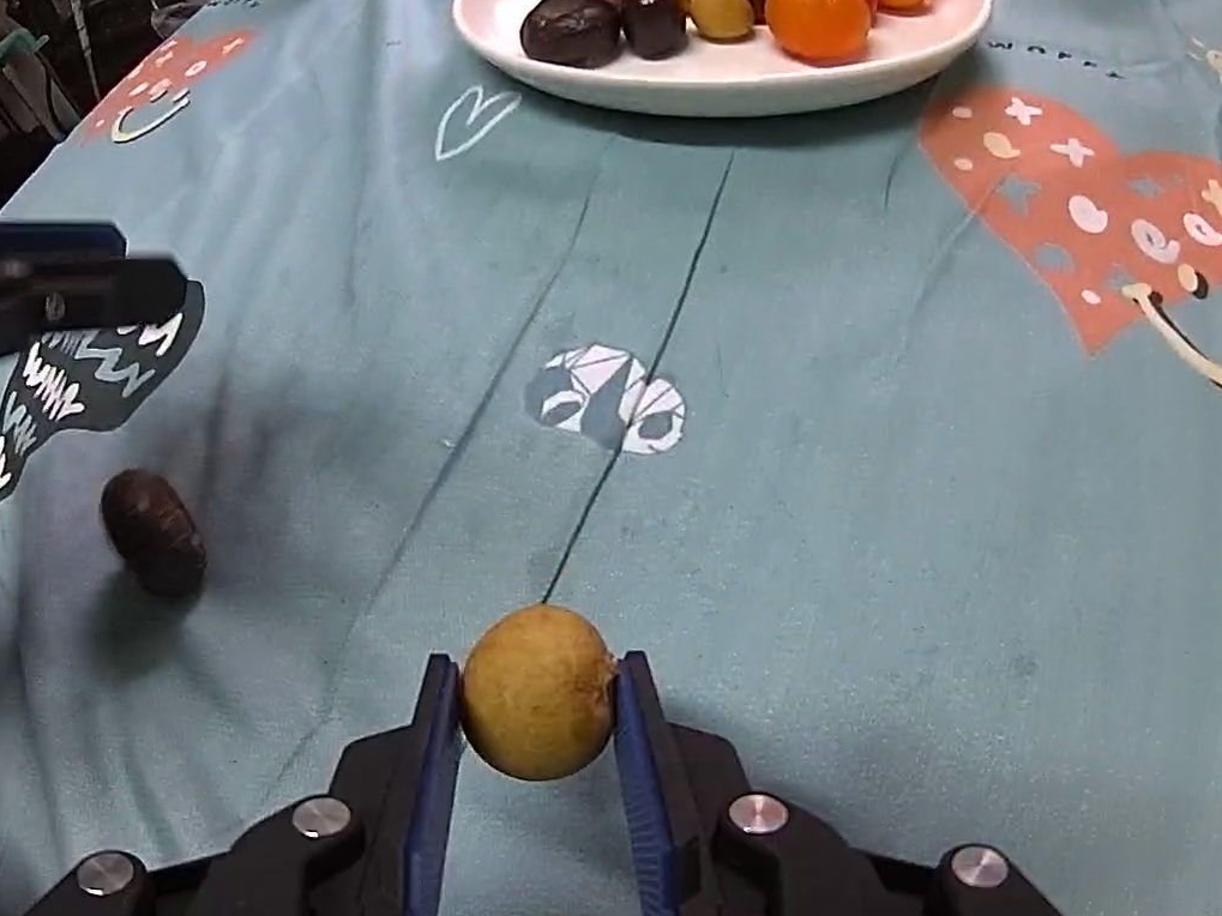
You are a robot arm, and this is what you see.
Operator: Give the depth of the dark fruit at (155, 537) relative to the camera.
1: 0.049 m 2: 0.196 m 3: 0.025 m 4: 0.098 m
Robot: 2
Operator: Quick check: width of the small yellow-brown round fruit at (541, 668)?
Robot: 0.024 m
